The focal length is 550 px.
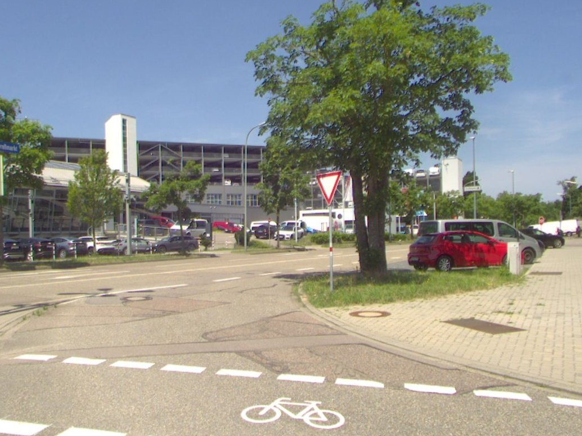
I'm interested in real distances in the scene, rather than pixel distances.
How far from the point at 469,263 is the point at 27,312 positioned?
15.1m

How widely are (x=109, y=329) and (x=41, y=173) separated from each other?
19.5 meters

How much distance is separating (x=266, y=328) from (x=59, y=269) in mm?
17522

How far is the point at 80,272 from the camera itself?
22.1 m

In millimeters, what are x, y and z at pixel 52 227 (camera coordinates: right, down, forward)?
(-23596, 854, 51832)

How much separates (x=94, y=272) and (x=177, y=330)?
48.9 ft

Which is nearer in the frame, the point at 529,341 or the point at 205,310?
the point at 529,341

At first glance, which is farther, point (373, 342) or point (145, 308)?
point (145, 308)

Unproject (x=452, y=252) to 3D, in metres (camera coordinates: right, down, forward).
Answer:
(5.57, 1.19, 20.16)

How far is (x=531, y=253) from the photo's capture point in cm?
2433

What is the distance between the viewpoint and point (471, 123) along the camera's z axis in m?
16.6

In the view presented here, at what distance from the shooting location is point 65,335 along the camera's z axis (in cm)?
823

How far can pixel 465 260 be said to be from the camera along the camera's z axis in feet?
66.5

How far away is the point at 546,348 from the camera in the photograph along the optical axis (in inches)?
309

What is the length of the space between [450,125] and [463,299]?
5994 mm

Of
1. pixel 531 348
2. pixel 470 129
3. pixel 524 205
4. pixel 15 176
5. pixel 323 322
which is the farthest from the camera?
pixel 524 205

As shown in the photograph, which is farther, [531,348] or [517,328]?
[517,328]

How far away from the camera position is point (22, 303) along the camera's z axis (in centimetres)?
1216

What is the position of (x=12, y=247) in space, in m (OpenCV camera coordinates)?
(-16.74, 1.70, 31.19)

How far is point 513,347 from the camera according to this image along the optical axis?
7.95m

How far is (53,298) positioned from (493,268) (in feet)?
45.4

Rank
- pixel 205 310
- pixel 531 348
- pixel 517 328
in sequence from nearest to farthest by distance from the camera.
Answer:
1. pixel 531 348
2. pixel 517 328
3. pixel 205 310

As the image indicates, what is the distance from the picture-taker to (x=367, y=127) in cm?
1408
